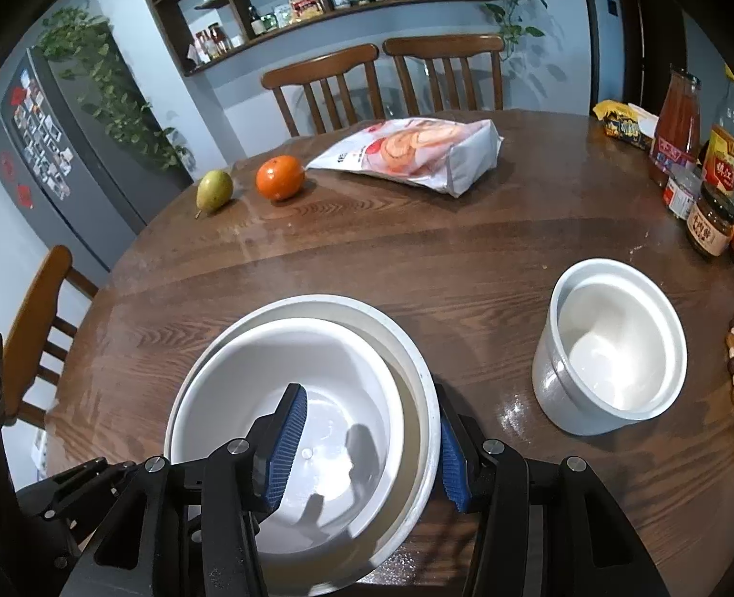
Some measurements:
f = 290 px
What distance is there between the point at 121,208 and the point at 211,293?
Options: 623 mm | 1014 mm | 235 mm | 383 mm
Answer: 1014 mm
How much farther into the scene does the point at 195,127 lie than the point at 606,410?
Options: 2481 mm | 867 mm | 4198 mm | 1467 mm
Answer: 867 mm
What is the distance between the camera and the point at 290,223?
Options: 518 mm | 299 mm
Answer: 299 mm
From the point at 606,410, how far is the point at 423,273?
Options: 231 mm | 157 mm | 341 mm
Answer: 157 mm
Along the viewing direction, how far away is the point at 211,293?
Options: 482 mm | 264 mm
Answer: 264 mm
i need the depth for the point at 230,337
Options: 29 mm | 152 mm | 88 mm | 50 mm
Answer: 152 mm
